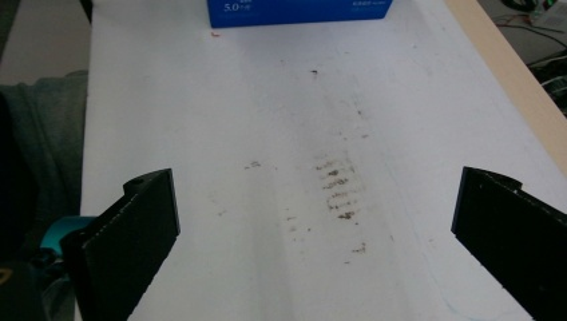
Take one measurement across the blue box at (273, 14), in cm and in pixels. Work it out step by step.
Actual span ≈ 24.3 cm
Edge pixels: (209, 14), (385, 14)
Span in the image = 385 - 209 = 176 px
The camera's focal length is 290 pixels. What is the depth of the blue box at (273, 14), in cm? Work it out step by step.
Distance = focal length * actual span / span in the image = 290 * 24.3 / 176 = 40.0 cm
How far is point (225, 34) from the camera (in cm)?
37.1
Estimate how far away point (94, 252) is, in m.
0.060
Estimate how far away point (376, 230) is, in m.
0.279
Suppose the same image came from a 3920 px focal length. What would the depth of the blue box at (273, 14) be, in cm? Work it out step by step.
Distance = focal length * actual span / span in the image = 3920 * 24.3 / 176 = 541.2 cm
